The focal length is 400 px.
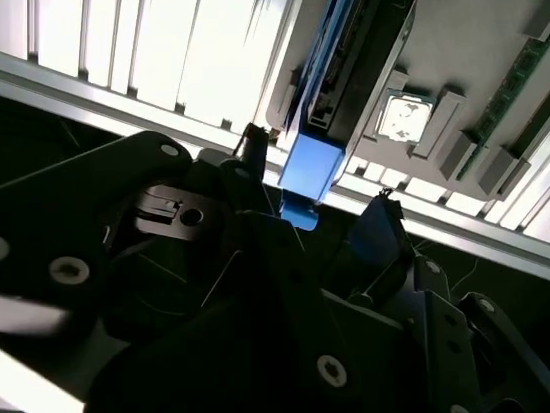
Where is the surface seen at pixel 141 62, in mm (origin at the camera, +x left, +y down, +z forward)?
(102, -110, 303)

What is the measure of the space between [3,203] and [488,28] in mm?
303

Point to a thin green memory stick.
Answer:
(523, 81)

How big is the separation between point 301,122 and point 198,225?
0.256 feet

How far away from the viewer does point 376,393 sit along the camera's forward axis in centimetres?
7.2

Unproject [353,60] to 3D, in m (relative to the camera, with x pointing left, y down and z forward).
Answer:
(-0.029, -0.055, 0.147)

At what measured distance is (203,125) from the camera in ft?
1.07

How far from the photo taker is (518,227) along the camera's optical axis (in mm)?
353

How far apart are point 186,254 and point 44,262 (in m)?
0.04

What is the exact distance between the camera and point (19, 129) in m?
1.22

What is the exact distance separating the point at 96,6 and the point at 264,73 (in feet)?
0.42

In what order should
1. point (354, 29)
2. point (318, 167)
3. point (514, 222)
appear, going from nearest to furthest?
point (354, 29), point (318, 167), point (514, 222)

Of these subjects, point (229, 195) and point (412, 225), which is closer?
point (229, 195)

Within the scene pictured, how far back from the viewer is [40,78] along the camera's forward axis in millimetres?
315

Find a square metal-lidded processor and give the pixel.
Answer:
(401, 118)

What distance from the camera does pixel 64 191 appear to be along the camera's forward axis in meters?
0.08

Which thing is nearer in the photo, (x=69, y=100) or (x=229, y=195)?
(x=229, y=195)

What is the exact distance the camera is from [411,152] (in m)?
0.31

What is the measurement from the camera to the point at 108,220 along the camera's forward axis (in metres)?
0.08
